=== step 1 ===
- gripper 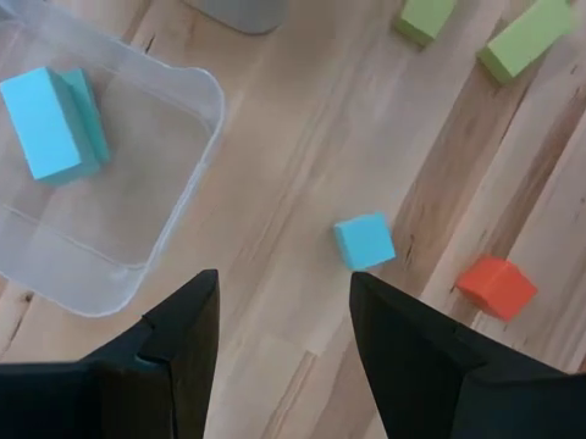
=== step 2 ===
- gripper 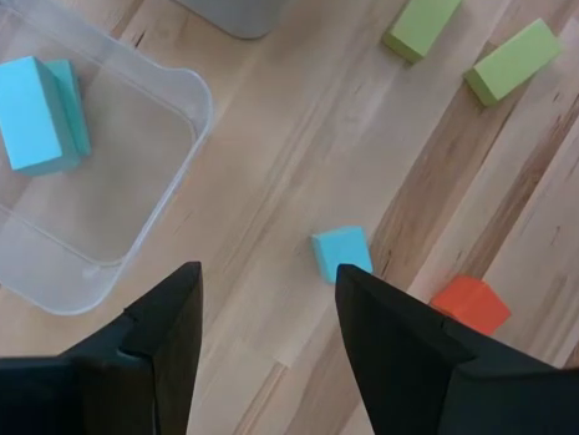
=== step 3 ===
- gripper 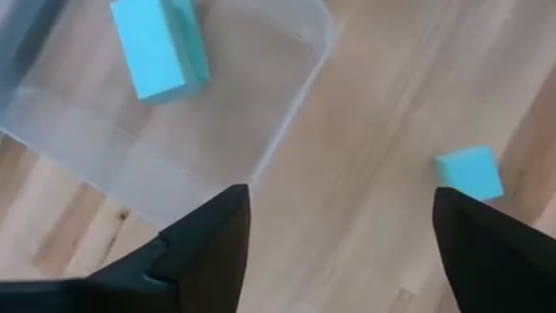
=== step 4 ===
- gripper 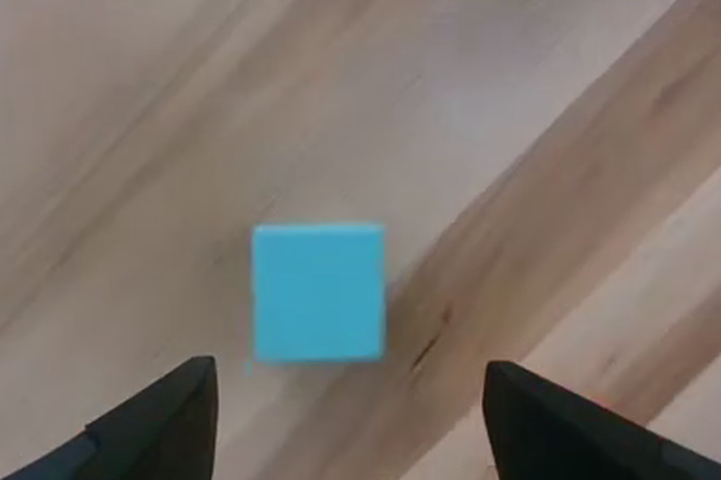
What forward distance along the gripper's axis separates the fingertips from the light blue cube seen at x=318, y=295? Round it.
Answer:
3 cm.
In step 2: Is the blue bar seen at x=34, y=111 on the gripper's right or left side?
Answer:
Left.
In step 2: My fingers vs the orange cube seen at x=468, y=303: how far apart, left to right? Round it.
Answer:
Right 13 cm.
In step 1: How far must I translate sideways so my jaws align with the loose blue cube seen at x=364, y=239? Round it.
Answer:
Right 6 cm.
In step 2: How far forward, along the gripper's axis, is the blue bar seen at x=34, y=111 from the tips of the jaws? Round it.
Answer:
13 cm.
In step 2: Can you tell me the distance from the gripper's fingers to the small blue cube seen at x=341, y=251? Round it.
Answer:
15 cm.
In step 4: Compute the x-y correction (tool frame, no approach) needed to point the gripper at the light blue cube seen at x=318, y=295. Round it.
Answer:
Left 1 cm / up 1 cm.
